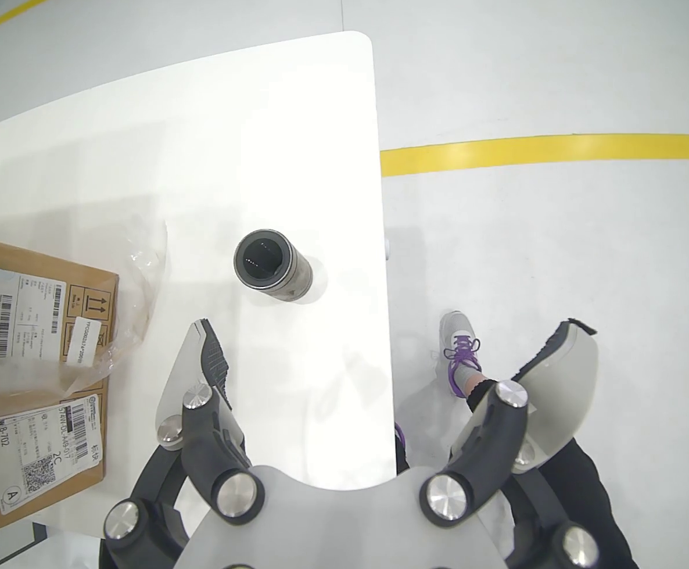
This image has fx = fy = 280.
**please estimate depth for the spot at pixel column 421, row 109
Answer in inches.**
It's 39.9 inches away.

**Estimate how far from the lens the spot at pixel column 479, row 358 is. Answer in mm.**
848 millimetres from the camera.

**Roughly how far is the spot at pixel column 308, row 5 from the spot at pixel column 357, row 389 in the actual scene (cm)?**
I'd say 160.6 centimetres.

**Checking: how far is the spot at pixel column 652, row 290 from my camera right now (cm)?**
Depth: 80.9 centimetres.

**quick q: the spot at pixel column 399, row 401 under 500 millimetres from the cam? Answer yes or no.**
No

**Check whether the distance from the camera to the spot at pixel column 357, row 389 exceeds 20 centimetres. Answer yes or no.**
Yes

